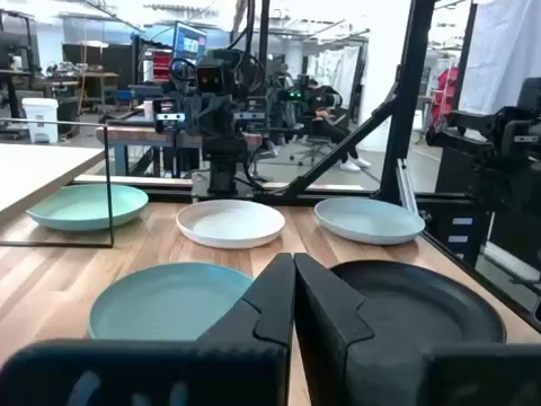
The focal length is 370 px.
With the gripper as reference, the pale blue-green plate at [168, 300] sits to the left.
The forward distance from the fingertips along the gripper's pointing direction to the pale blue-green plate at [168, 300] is 26.7cm.
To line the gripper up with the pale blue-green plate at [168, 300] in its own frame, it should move 12.2cm left and 19.4cm down.
